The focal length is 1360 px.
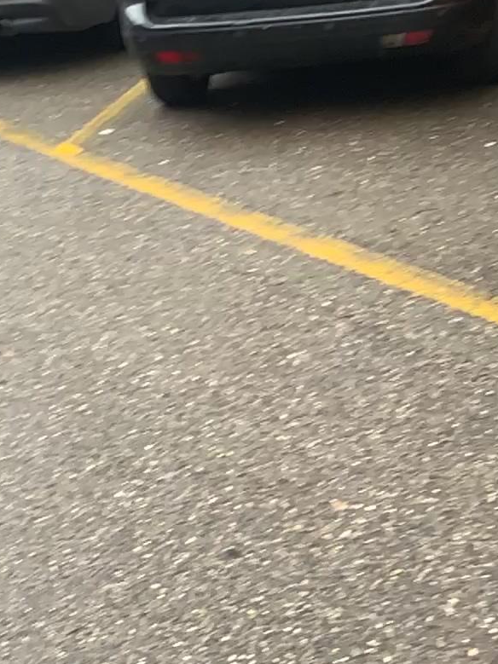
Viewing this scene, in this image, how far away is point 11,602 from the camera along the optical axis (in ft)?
9.37

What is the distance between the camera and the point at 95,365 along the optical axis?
159 inches

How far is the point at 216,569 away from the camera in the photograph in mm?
2874

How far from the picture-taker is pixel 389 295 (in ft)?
14.0

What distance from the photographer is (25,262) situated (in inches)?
197

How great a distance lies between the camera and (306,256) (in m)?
4.69

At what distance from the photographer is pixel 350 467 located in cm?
324

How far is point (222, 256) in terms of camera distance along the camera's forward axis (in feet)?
15.8
